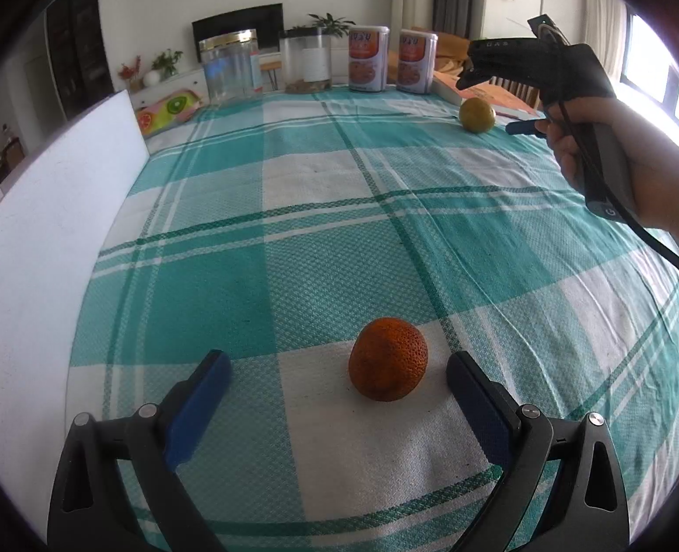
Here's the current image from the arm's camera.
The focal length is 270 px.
### Of the spot at pixel (396, 150) and the spot at pixel (251, 269), is the latter farther from the camera?
No

### What's the distance from my viewpoint to the spot at pixel (451, 177) in cm?
Depth: 20.0 cm.

### Is the spot at pixel (264, 183) nearer the camera than the spot at pixel (214, 258), or is it the reverse?
It looks like the spot at pixel (214, 258) is nearer.

### Is it more than 30 cm from the camera to the spot at pixel (178, 295)?
No

